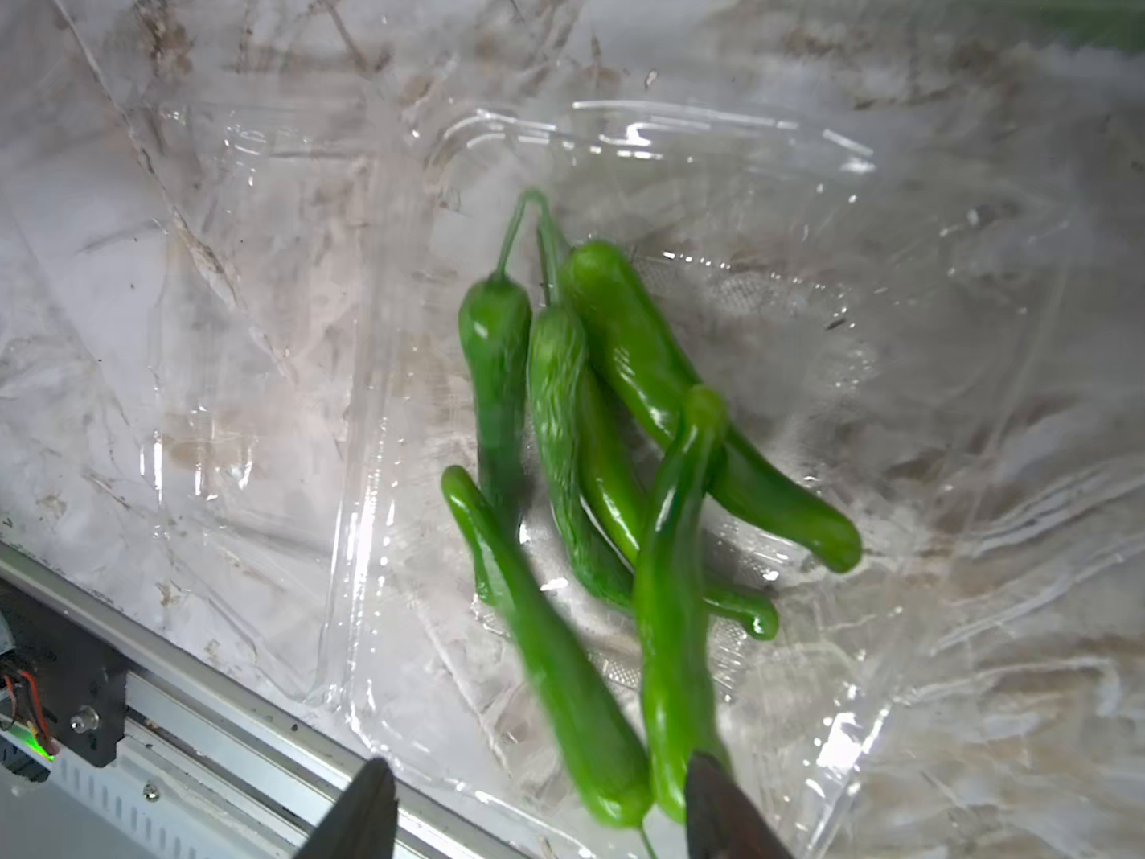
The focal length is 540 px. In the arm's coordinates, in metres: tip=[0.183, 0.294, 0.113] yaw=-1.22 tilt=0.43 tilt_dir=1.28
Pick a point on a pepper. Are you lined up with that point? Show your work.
Pepper: pixel (666, 589)
Spot straight below the gripper: (628, 610)
Offset right in the image ≈ 0.014 m
Offset up in the image ≈ 0.018 m
Image right, in the arm's axes = (cos(yaw), sin(yaw)) = (cos(-1.22), sin(-1.22)) = (0.344, -0.939)
Image up, in the arm's axes = (-sin(yaw), cos(yaw)) = (0.939, 0.344)
Move = offset right × image right + offset up × image up = 0.014 × (0.344, -0.939) + 0.018 × (0.939, 0.344) = (0.022, -0.007) m
Goal = tip + move = (0.183, 0.294) + (0.022, -0.007) = (0.205, 0.287) m
Distance to move = √(0.022² + (-0.007)²) = 0.023 m
Lined up (within 0.02 m)? 0.023 ≥ 0.02, so no
